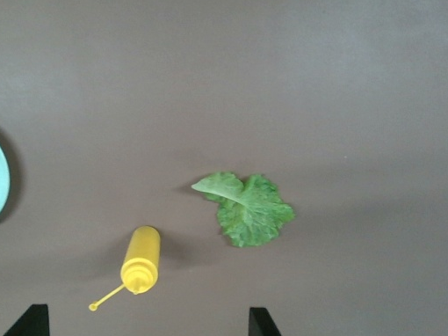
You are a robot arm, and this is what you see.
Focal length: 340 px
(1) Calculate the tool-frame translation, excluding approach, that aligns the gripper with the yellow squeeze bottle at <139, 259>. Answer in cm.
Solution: 3.2cm to the left, 6.0cm down.
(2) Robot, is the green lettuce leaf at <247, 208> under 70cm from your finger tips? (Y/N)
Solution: Y.
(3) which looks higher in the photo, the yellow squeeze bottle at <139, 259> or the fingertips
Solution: The yellow squeeze bottle at <139, 259>.
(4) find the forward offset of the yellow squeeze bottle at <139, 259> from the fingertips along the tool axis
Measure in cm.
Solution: 26.8cm.
